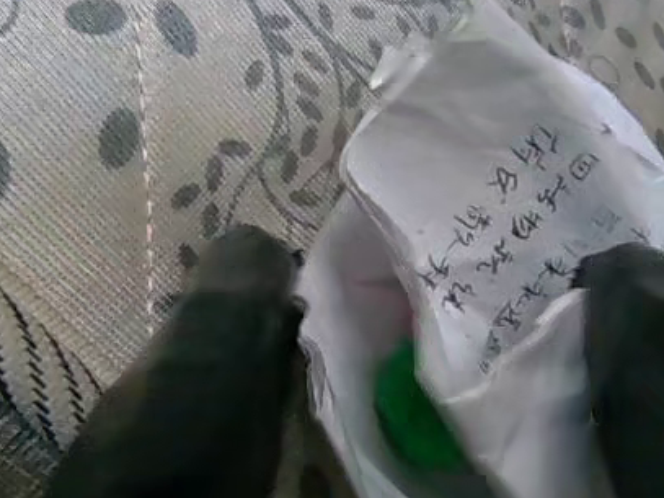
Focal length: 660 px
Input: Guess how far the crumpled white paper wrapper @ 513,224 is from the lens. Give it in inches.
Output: Approximately 4.0 inches
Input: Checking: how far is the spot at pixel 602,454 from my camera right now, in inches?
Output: Approximately 3.4 inches
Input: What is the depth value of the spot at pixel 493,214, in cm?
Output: Approximately 10.2 centimeters
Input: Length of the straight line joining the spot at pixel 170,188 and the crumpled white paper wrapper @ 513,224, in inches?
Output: Approximately 2.0 inches
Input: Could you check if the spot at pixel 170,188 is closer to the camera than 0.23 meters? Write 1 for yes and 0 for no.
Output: 1
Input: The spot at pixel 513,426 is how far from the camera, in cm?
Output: Approximately 8.7 centimeters
